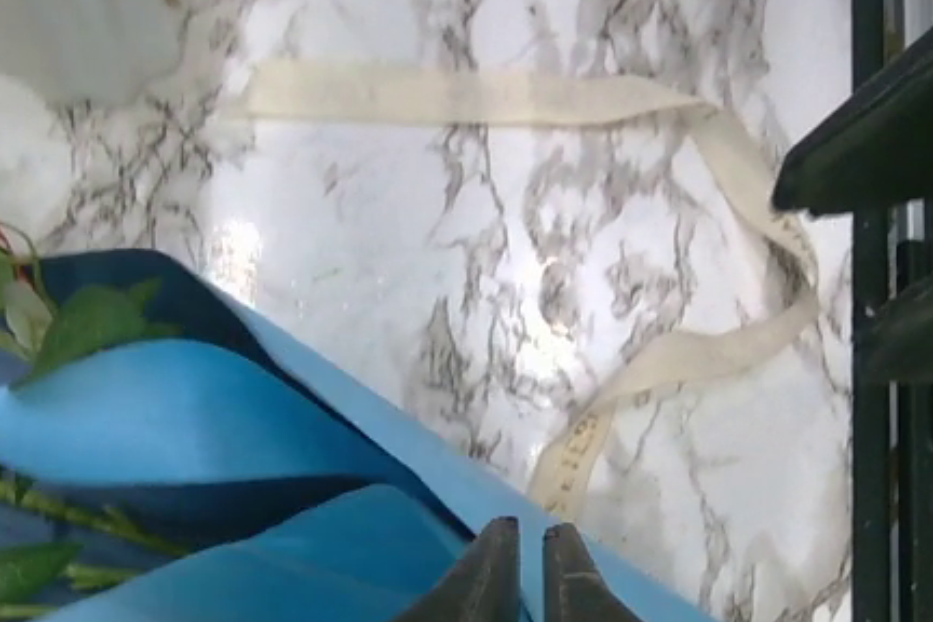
Prompt: Tell me the sideways distance I'd have to cover to line up with the cream ribbon seen at (288, 87).
a: right 109 mm
b: left 109 mm
Response: b

Prompt: How far should I advance the hand so its fingertips are level with the cream ribbon seen at (288, 87)?
a: 254 mm
b: 414 mm
c: 674 mm
Response: a

